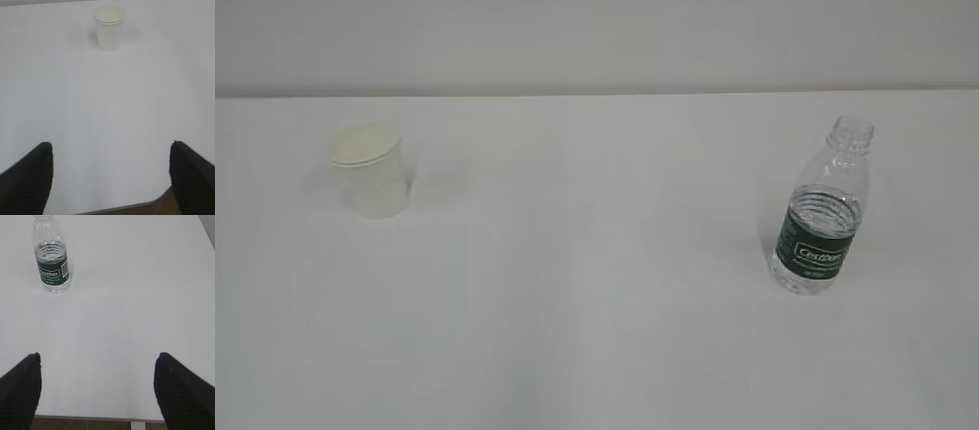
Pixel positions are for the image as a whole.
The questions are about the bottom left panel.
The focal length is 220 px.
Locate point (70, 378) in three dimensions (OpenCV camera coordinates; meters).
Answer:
(-0.058, 0.087, 0.346)

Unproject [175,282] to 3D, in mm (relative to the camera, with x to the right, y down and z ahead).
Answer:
(148, -88, 485)

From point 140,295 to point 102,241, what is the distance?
208 millimetres

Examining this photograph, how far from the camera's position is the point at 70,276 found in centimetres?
48.5

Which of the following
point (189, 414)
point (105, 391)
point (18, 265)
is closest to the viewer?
point (189, 414)

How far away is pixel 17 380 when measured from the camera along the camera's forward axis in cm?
8.5

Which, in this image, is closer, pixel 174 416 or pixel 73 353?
pixel 174 416

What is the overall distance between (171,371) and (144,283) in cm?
40.2

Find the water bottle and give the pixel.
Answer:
(51, 257)

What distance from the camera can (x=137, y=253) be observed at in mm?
544

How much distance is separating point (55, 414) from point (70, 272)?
0.981 feet

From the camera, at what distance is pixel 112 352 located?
37.6cm

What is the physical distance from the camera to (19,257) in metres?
0.51

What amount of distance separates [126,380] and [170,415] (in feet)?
0.84

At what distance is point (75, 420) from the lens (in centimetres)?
32.3

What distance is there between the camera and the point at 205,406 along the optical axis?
0.240 feet

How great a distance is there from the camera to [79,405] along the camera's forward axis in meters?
0.32

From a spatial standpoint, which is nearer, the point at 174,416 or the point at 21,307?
the point at 174,416
